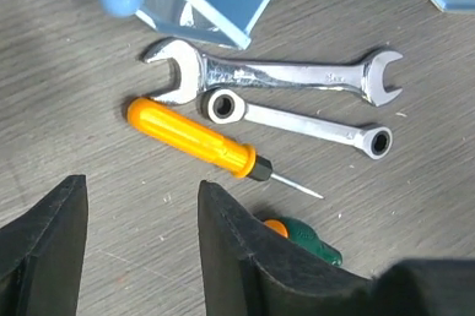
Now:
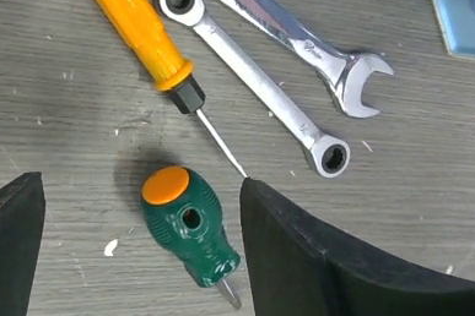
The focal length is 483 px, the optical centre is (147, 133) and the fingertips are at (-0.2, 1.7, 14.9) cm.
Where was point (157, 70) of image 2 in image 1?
[232, 167]
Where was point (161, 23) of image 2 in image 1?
[220, 136]
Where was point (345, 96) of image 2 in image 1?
[371, 93]
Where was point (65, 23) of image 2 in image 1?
[150, 167]
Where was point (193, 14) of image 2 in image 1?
[237, 111]
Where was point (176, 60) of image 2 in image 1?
[242, 154]
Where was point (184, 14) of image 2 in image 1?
[231, 114]
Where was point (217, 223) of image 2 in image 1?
[318, 245]
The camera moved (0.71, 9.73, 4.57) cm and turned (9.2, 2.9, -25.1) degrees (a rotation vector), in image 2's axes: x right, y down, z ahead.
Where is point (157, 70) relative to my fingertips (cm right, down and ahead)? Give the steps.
Same point in image 1: (232, 167)
Lens distortion: small
With the camera's turn undone = (232, 167) rotated by (-9.2, -2.9, 25.1) degrees = (170, 272)
Parallax in y = 272 − 70 = 202 px
Pixels from centre = 272 − 133 = 139 px
Depth = (focal length × move down − pixels from centre × move ahead) / parallax = (483 × 9.73 − 139 × 4.57) / 202 = (4699.59 − 635.23) / 202 = 4064.36 / 202 = 20.1 cm
Right of the camera = (x − centre x) × depth / focal length = (157 − 147) × 20.1 / 483 = 0.4 cm
Down from the camera = (y − centre y) × depth / focal length = (70 − 133) × 20.1 / 483 = -2.6 cm
Offset = (right, down, depth) − fingertips = (0.4, -2.6, 20.1) − (-0.2, 1.7, 14.9) = (0.6, -4.3, 5.2) cm
Would closing now pinch that exact spot? no
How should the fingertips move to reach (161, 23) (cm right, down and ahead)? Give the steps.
Same point in image 1: (220, 136)
Lens distortion: small
With the camera's turn undone = (220, 136) rotated by (-9.2, -2.9, 25.1) degrees = (172, 238)
Parallax in y = 238 − 23 = 215 px
Pixels from centre = 238 − 133 = 105 px
Depth = (focal length × move down − pixels from centre × move ahead) / parallax = (483 × 9.73 − 105 × 4.57) / 215 = (4699.59 − 479.85) / 215 = 4219.74 / 215 = 19.6 cm
Right of the camera = (x − centre x) × depth / focal length = (161 − 147) × 19.6 / 483 = 0.6 cm
Down from the camera = (y − centre y) × depth / focal length = (23 − 133) × 19.6 / 483 = -4.5 cm
Offset = (right, down, depth) − fingertips = (0.6, -4.5, 19.6) − (-0.2, 1.7, 14.9) = (0.8, -6.2, 4.7) cm
Would closing now pinch that exact spot? no
